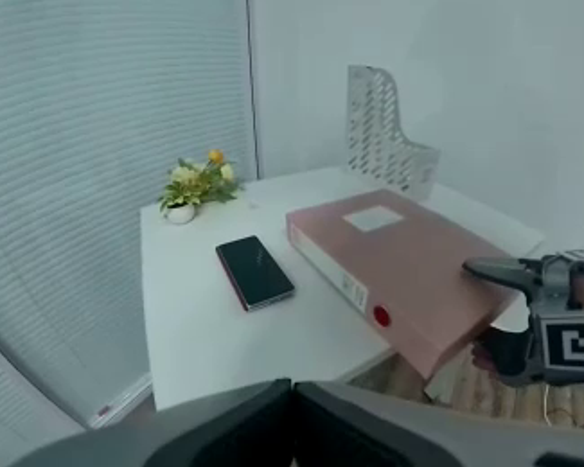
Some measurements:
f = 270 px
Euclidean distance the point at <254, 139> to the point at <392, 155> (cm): 60.4
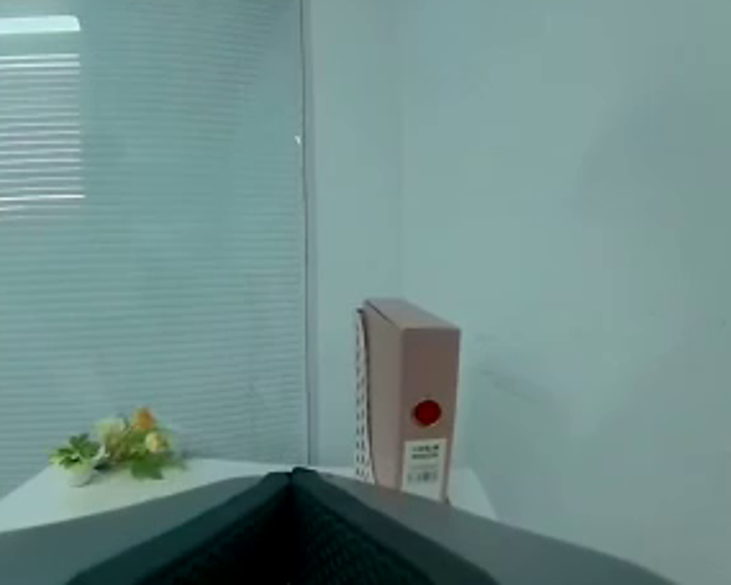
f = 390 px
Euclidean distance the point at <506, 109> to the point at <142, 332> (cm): 95.8
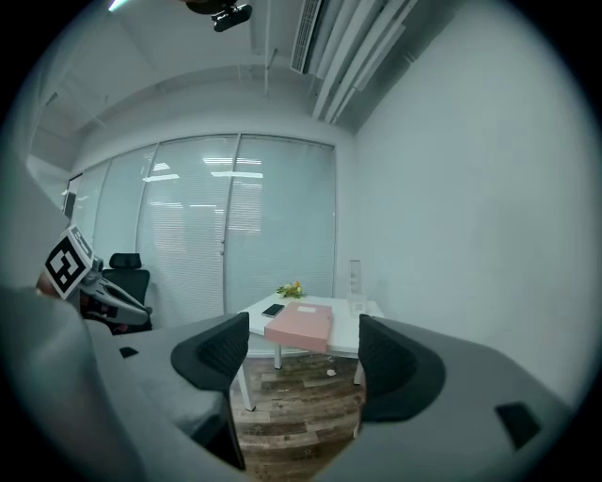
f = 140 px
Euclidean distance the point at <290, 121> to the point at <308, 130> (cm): 26.3
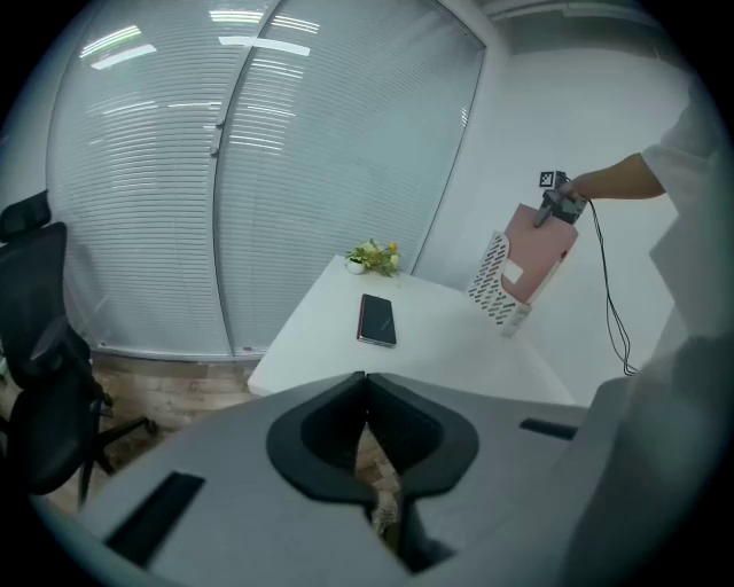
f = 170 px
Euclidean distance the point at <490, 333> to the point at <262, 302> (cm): 97.7
